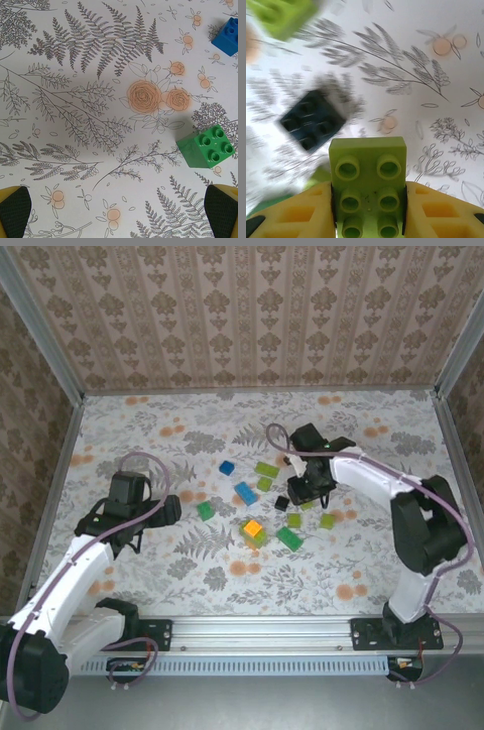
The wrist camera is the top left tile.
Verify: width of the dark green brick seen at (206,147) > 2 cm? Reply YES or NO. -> YES.
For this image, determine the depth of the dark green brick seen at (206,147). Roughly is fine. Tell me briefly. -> 18 cm from the camera.
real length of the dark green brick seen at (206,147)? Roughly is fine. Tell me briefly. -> About 5 cm.
